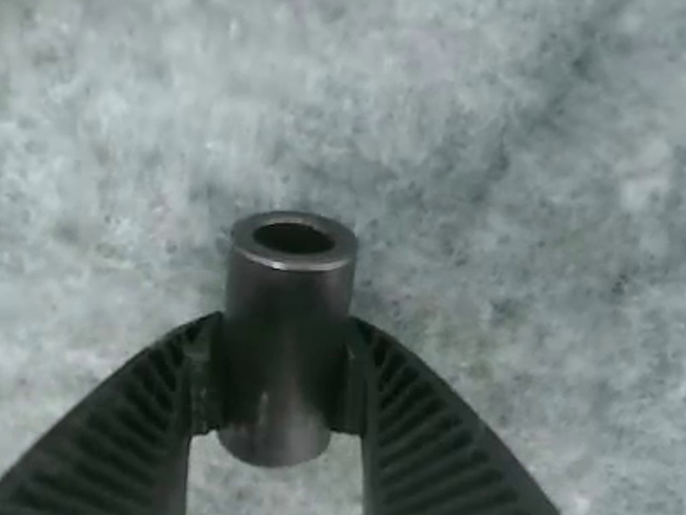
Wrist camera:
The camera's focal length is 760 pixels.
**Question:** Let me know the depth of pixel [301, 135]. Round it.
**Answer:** about 5 inches

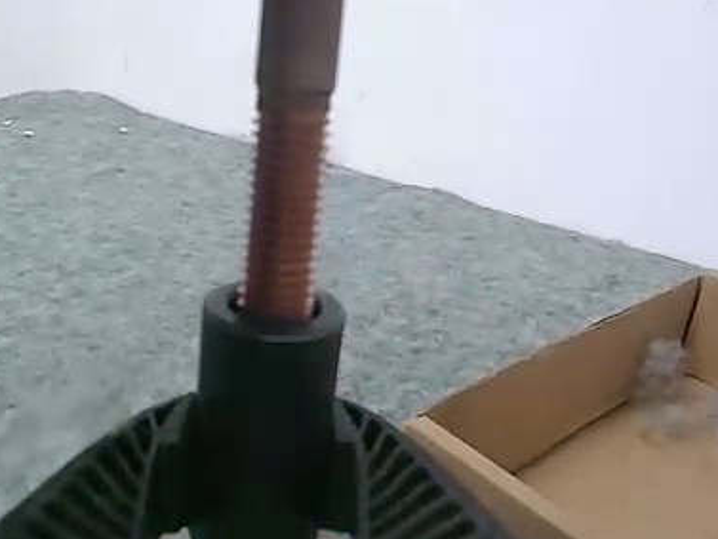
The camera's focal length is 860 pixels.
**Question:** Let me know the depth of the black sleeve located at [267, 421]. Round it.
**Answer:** about 4 inches

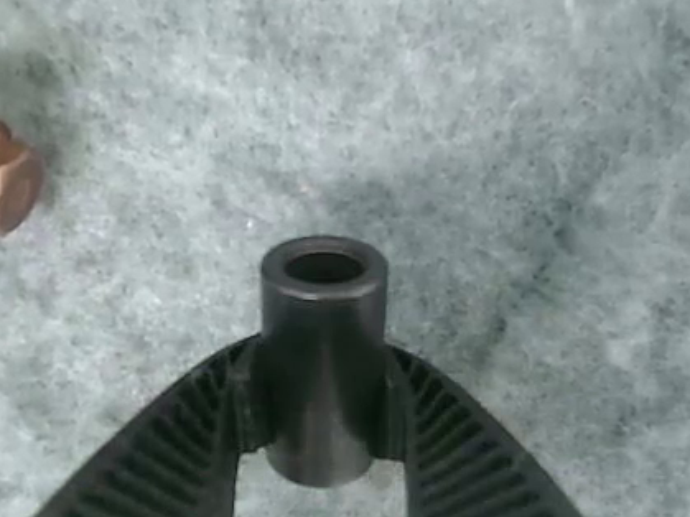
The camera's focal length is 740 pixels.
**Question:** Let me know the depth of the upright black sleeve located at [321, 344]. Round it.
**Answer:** about 4 inches

